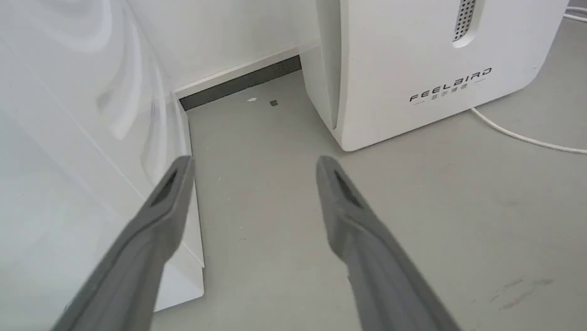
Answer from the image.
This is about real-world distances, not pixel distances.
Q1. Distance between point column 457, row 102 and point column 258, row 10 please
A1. 0.449 meters.

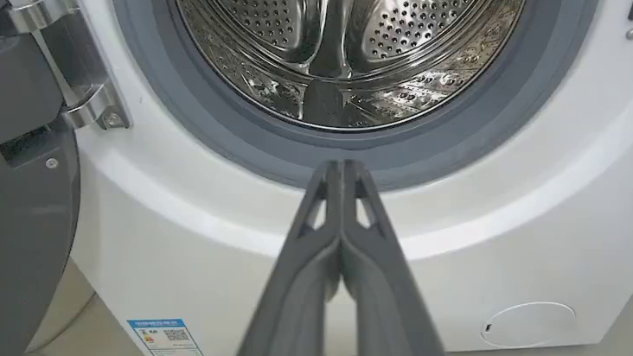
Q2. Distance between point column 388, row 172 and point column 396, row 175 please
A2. 0.008 meters.

